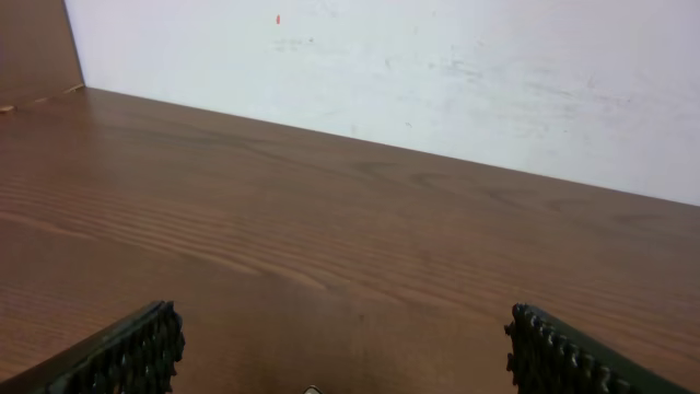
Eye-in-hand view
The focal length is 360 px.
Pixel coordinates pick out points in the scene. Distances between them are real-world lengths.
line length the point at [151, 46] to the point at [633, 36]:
0.73 m
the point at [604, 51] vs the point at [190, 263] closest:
the point at [190, 263]
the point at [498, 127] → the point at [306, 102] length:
0.32 m
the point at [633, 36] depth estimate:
0.49 m
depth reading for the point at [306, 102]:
0.60 m
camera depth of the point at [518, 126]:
0.57 m
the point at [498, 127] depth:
0.58 m
